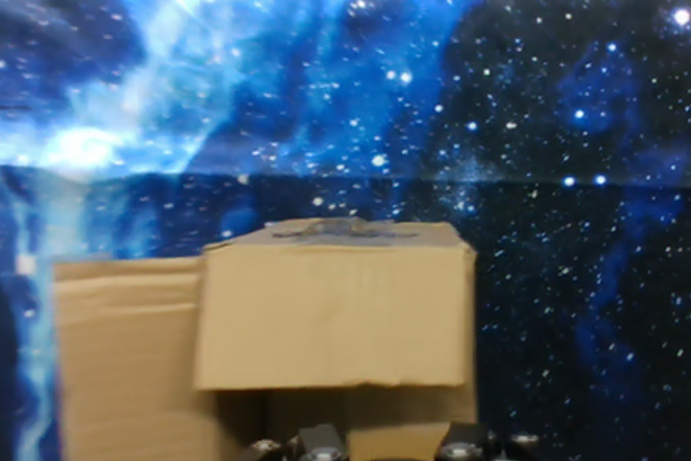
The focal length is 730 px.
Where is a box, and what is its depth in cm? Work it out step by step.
Position in the image: (339, 294)
Endpoints: (202, 304), (472, 304)
Apparent size = 472 − 202 = 270 px
Real size ≈ 10.2 cm
Depth = focal length × real size ÷ apparent size = 730 × 10.2 ÷ 270 = 27.6 cm
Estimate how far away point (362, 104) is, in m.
0.414
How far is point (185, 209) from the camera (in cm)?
42.5
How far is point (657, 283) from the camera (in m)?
0.421
